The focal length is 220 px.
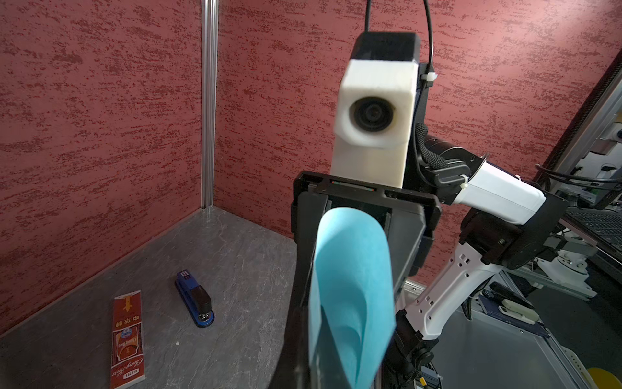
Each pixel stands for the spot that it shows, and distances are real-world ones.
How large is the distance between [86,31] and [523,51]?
3.066ft

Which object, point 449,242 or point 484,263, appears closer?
point 484,263

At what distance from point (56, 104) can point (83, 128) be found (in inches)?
2.34

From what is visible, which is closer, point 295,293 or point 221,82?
point 295,293

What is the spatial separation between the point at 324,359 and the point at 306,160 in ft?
2.312

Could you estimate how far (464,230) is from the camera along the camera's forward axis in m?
0.435

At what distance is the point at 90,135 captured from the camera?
18.63 inches

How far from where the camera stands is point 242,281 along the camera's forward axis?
25.04 inches

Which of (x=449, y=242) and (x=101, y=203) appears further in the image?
(x=449, y=242)

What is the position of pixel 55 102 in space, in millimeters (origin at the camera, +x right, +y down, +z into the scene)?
(-471, -157, 406)

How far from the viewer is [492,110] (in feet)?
1.857

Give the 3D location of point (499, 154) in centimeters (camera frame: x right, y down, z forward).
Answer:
(51.9, -9.7, 59.5)

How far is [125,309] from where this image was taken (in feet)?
1.593

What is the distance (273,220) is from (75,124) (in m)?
0.598

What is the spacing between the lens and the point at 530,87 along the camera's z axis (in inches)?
20.92

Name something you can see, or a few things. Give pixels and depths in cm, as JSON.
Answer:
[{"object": "blue stapler", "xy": [197, 303], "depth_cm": 50.1}, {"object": "red packet", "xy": [128, 340], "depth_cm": 43.8}]

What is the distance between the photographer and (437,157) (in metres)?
0.241

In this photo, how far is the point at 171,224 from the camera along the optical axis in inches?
30.49
